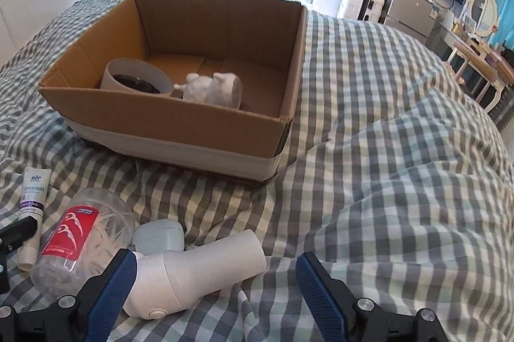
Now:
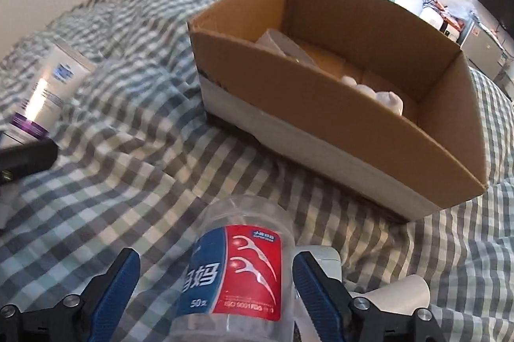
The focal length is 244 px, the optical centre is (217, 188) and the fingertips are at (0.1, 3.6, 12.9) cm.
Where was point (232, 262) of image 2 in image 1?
[59, 228]
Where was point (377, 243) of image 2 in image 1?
[227, 209]
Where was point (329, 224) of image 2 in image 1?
[172, 200]
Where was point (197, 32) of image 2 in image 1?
[42, 89]
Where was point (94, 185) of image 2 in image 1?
out of view
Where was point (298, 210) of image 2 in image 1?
[146, 195]
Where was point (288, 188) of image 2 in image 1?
[140, 179]
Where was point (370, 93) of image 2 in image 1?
[201, 81]
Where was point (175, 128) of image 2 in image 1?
[56, 156]
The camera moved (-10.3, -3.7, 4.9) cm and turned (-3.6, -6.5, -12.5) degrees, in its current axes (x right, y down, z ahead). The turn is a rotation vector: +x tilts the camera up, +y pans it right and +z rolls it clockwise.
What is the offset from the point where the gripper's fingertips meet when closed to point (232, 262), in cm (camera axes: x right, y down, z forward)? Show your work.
Match in image 1: (59, 228)
Lens distortion: too large to triangulate
Depth ≈ 10.6 cm
Right of the camera ≈ 0.7 cm
Down from the camera ≈ 3.4 cm
From the fingertips = (right, down, depth) - fingertips = (0.7, 3.4, 10.6) - (0.1, 3.6, 12.9) = (0.6, -0.2, -2.3) cm
Between the fingers? yes
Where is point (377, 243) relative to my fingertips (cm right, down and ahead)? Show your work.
Match in image 1: (227, 209)
Lens distortion: too large to triangulate
Depth ≈ 16.7 cm
Right of the camera ≈ 13.3 cm
Down from the camera ≈ 4.6 cm
From the fingertips = (right, down, depth) - fingertips = (13.3, 4.6, 16.7) - (0.1, 3.6, 12.9) = (13.2, 1.0, 3.8) cm
Between the fingers? no
